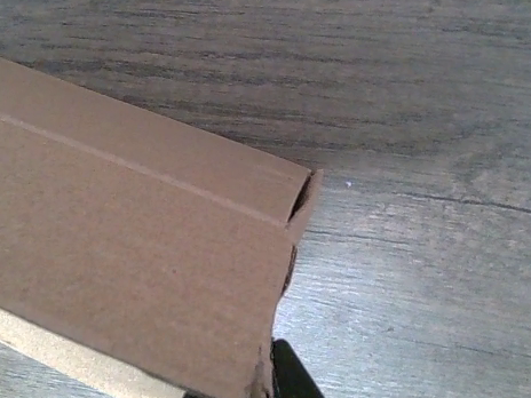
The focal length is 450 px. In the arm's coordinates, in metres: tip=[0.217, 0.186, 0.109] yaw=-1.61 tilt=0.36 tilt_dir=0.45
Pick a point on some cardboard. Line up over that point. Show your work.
Cardboard: pixel (139, 233)
Spot straight below the gripper: (252, 365)
Gap right in the picture ≈ -0.026 m
Gap up in the picture ≈ 0.027 m
Picture right, in the arm's axes = (cos(yaw), sin(yaw)) = (cos(-1.61), sin(-1.61)) = (-0.039, -0.999)
Picture up, in the arm's axes = (-sin(yaw), cos(yaw)) = (0.999, -0.039)
Move = gap right × picture right + gap up × picture up = -0.026 × (-0.039, -0.999) + 0.027 × (0.999, -0.039) = (0.028, 0.025) m
Target = tip + move = (0.217, 0.186) + (0.028, 0.025) = (0.245, 0.211) m
Length of the move = √(0.028² + 0.025²) = 0.038 m
Lined up already (within 0.02 m)? 0.038 ≥ 0.02, so no
